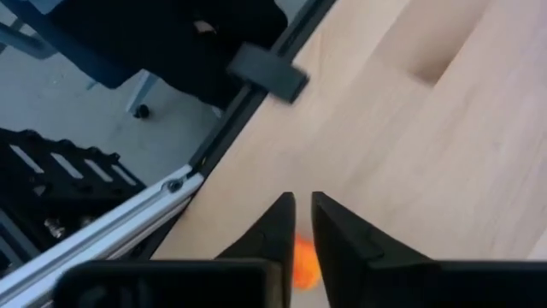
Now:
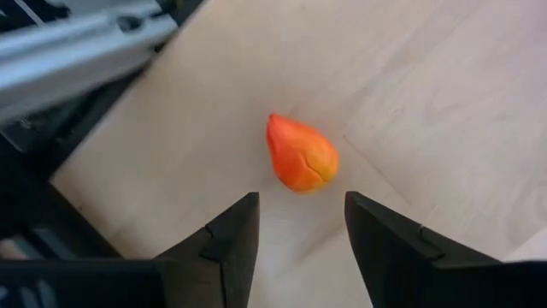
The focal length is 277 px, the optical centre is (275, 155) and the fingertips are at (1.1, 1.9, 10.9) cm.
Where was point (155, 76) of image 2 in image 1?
[191, 214]
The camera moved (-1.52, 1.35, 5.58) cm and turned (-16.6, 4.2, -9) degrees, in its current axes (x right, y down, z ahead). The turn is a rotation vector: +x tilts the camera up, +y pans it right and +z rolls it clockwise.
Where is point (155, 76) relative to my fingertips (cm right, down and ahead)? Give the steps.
Same point in image 1: (191, 214)
Lens distortion: small
Without the rotation = (191, 214) rotated by (16.6, -4.2, 9) degrees = (167, 118)
Disparity in y = 118 - 76 = 42 px
Pixels from centre = 118 - 155 = -37 px
Depth = (focal length × move down - pixels from centre × move ahead) / disparity = (277 × 1.35 - (-37) × 5.58) / 42 = (373.95 - (-206.46)) / 42 = 580.41 / 42 = 13.8 cm
Right of the camera = (x - centre x) × depth / focal length = (155 - 275) × 13.8 / 277 = -6.0 cm
Down from the camera = (y - centre y) × depth / focal length = (76 - 155) × 13.8 / 277 = -3.9 cm
Offset = (right, down, depth) - fingertips = (-6.0, -3.9, 13.8) - (1.1, 1.9, 10.9) = (-7.1, -5.8, 2.9) cm
Between the fingers? no
